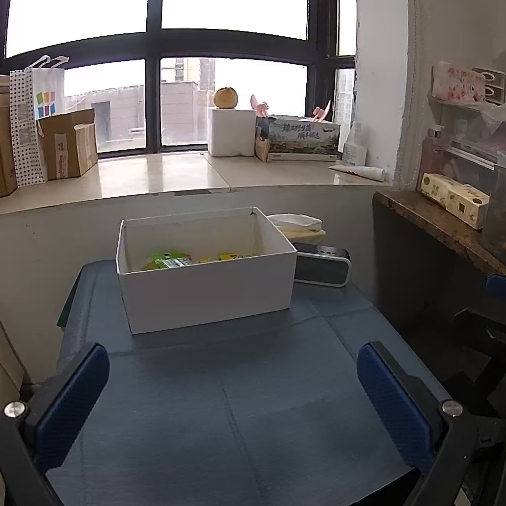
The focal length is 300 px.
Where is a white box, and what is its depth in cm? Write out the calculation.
Position in the image: (212, 292)
Edges: (119, 278), (296, 257)
Apparent size = √((296 − 119)² + (278 − 257)²) = 178 px
Physical size ≈ 27.5 cm
Depth = focal length × physical size / apparent size = 300 × 27.5 / 178 = 46.3 cm
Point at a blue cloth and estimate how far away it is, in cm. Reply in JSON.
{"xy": [220, 433], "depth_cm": 32.2}
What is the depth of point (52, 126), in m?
0.745
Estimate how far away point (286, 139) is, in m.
1.011
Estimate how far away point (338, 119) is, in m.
1.160
